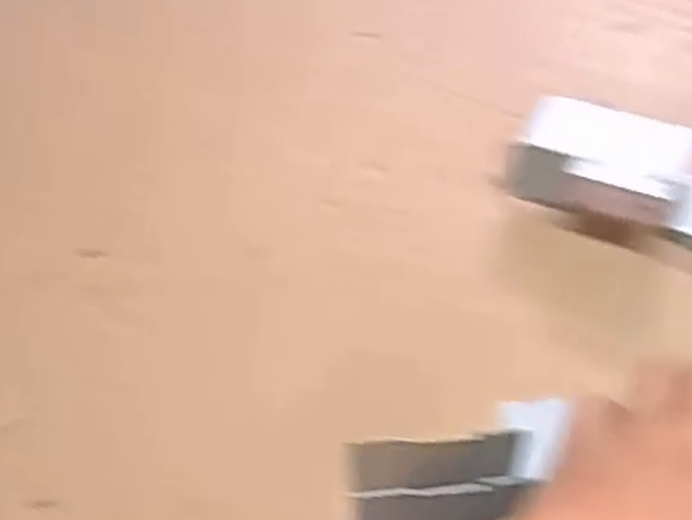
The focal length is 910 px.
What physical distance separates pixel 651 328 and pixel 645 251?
0.061 m

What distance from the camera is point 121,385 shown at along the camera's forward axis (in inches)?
21.82

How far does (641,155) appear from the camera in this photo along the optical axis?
607mm

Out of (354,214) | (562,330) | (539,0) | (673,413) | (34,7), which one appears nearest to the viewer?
(673,413)

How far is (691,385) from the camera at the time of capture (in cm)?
34.9

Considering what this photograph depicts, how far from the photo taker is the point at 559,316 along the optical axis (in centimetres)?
58.2

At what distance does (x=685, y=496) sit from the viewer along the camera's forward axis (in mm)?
287

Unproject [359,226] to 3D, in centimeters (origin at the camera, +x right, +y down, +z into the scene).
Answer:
(1.0, -2.3, 63.0)

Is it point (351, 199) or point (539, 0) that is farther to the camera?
point (539, 0)

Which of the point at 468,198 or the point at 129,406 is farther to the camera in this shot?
the point at 468,198

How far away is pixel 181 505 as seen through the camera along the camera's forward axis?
0.513 metres

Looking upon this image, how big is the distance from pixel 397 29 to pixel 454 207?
0.279 meters

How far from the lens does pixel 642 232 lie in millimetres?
604

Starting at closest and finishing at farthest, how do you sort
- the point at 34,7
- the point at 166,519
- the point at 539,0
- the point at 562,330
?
1. the point at 166,519
2. the point at 562,330
3. the point at 539,0
4. the point at 34,7

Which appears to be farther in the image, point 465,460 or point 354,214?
point 354,214

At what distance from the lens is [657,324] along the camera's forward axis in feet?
1.840

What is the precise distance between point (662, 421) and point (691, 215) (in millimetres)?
296

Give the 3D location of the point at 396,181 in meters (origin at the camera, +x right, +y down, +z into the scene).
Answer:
(0.036, -0.057, 0.654)

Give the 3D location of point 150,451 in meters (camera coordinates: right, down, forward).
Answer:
(-0.113, 0.111, 0.528)

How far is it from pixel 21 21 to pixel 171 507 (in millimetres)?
656

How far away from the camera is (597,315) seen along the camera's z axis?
576 millimetres

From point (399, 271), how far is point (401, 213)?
0.048m

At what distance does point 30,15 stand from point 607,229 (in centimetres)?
68.3
